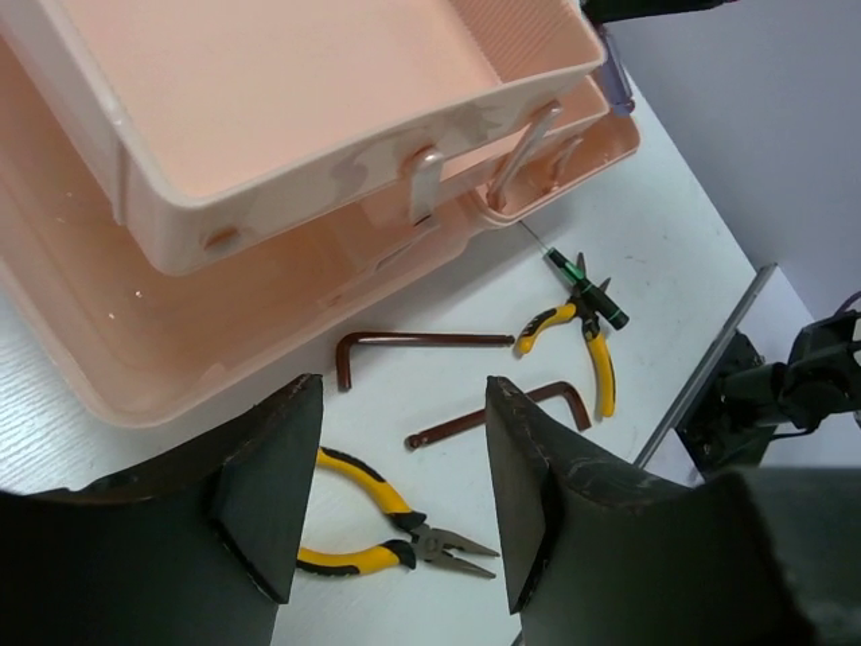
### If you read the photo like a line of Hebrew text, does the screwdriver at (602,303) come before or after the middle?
before

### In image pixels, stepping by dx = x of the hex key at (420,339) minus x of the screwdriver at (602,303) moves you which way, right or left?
left

